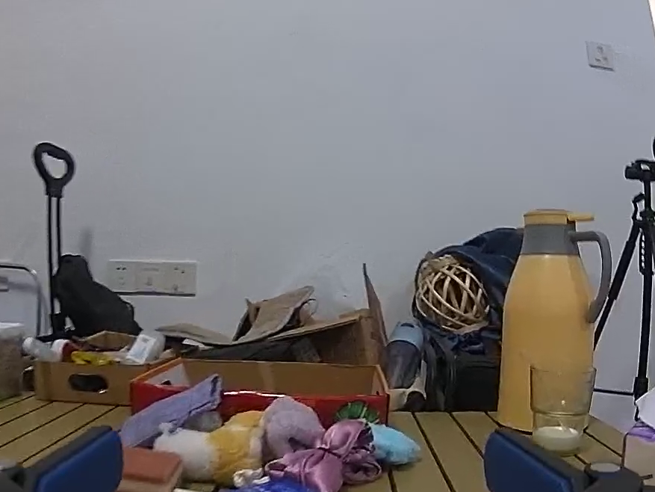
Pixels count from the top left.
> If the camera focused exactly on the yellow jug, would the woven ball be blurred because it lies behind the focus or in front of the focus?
behind the focus
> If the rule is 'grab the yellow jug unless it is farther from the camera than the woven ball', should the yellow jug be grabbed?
yes
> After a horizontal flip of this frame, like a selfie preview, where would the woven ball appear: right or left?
left
